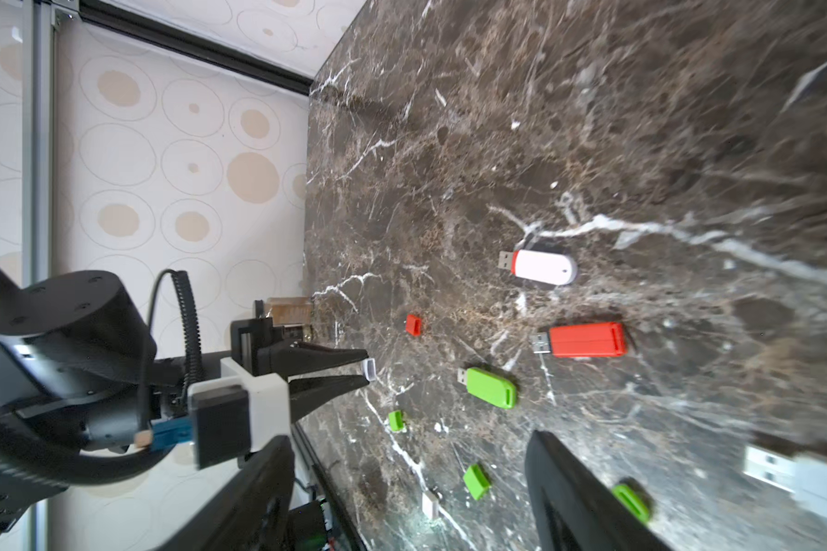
What horizontal-and-vertical displacement aligns the gripper with the small white usb drive?
=> Right by 8.6 cm, up by 0.5 cm
Along the line the hand is pointing, how far ahead of the fingertips does the small white usb drive lie?
=> About 11.2 cm
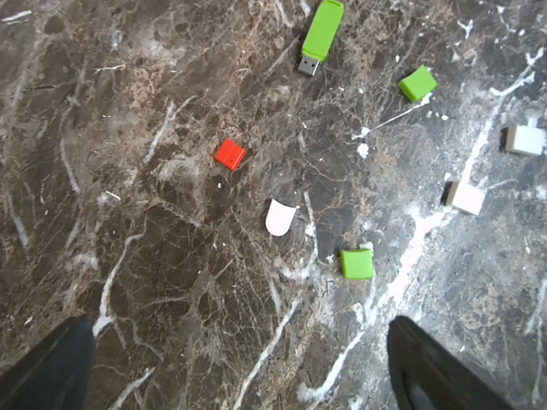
Along the line the hand is pointing, how far ahead of the fingertips does the small white cover located at [278, 219] lie?
=> About 10.8 cm
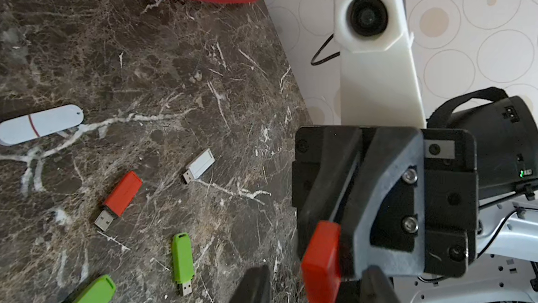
Along the line the hand is pointing, how far ahead of the fingertips does the small white usb drive cover located at [38, 124] lie?
=> About 14.7 cm
